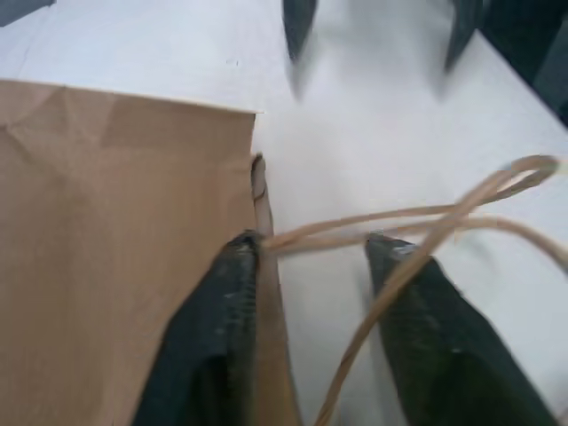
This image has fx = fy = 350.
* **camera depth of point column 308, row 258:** 11.8 centimetres
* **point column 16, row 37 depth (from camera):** 41.3 centimetres
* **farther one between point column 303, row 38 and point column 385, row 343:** point column 303, row 38
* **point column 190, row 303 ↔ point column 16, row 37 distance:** 51.2 centimetres
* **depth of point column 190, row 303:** 6.9 centimetres
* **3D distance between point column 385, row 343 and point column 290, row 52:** 12.8 centimetres
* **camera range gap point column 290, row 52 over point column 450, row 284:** 8.3 centimetres
